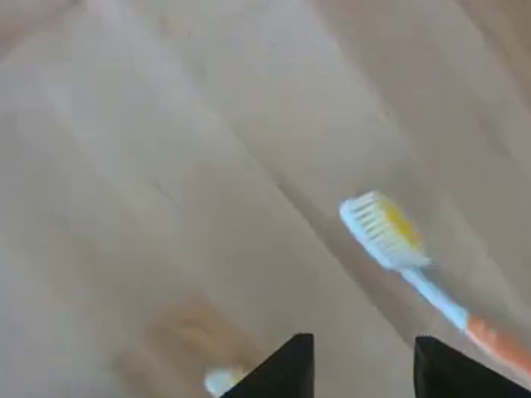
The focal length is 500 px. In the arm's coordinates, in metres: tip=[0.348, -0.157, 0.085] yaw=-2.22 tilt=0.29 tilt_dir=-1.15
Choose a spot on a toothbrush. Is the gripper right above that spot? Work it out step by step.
Toothbrush: at (382, 227)
Going straight down, the gripper lands at: (320, 302)
Error right in the image ≈ 0.019 m
Error up in the image ≈ 0.027 m
Image right, in the arm's axes = (cos(yaw), sin(yaw)) = (cos(-2.22), sin(-2.22)) = (-0.605, -0.797)
Image up, in the arm's axes = (-sin(yaw), cos(yaw)) = (0.797, -0.605)
Move = error right · image right + error up · image up = 0.019 · (-0.605, -0.797) + 0.027 · (0.797, -0.605) = (0.010, -0.031) m
Target = tip + move = (0.348, -0.157) + (0.010, -0.031) = (0.358, -0.188) m
Length of the move = √(0.010² + (-0.031)²) = 0.033 m
Lined up (within 0.02 m)? 0.033 ≥ 0.02, so no
